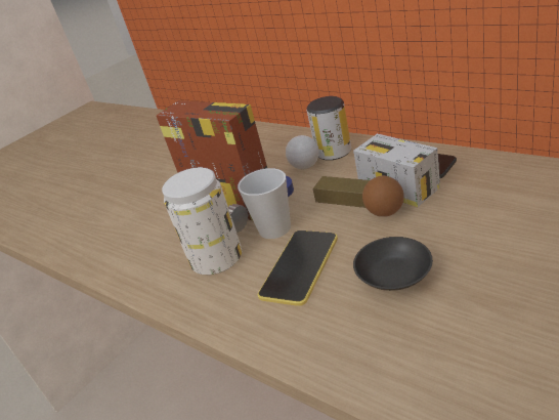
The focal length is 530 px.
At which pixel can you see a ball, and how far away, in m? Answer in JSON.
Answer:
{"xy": [302, 152], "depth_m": 1.006}

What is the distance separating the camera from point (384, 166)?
869 mm

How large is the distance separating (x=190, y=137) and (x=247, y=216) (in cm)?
16.7

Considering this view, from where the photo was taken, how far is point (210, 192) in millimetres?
772

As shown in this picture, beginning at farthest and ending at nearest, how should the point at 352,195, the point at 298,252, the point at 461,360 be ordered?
the point at 352,195
the point at 298,252
the point at 461,360

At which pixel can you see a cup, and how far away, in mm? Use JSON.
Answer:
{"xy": [267, 204], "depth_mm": 833}

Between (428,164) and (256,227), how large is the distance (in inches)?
12.16

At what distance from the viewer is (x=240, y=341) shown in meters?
0.710

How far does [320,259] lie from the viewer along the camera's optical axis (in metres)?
0.798

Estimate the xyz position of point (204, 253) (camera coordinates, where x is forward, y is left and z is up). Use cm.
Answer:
(80.9, 11.5, -6.6)

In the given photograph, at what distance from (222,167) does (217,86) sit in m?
0.860

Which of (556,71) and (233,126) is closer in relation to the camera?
(233,126)

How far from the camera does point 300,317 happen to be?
722 millimetres

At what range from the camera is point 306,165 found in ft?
3.352

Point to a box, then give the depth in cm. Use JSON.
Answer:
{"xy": [400, 166], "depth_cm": 84.1}

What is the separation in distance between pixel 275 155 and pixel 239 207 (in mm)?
257

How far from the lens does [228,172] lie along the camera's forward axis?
897 millimetres

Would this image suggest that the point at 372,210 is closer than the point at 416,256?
No

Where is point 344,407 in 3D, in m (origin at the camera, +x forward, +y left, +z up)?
(0.593, -0.073, -0.220)

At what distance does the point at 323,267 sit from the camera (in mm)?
788
